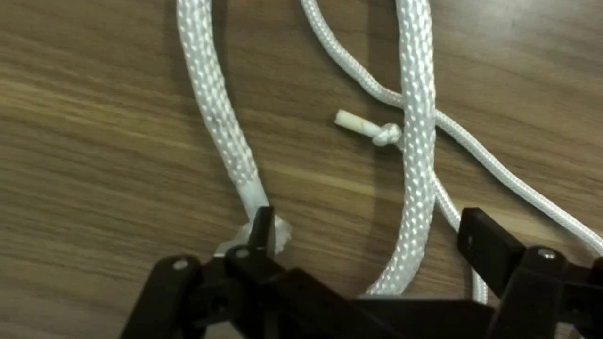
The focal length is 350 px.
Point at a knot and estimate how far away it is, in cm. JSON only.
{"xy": [390, 134], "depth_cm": 16.1}
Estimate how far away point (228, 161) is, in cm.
15.5
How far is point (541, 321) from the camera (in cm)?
7.8
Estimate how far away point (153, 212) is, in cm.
16.9
